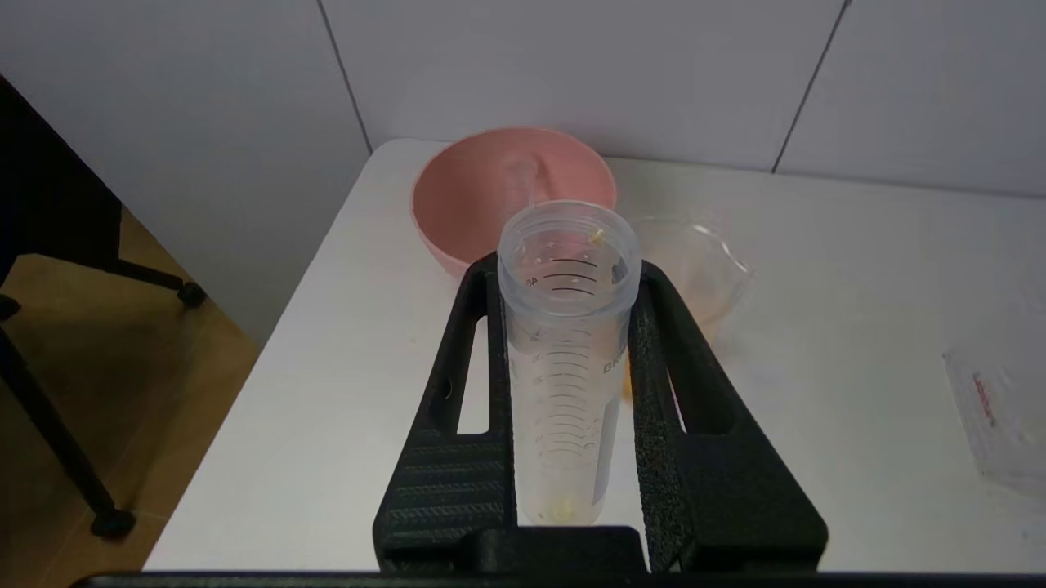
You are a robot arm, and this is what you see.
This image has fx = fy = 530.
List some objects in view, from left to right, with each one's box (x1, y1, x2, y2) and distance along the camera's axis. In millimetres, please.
- black office chair: [0, 77, 206, 538]; 897 mm
- pink bowl: [412, 127, 616, 278]; 435 mm
- clear plastic bag: [944, 315, 1046, 502]; 356 mm

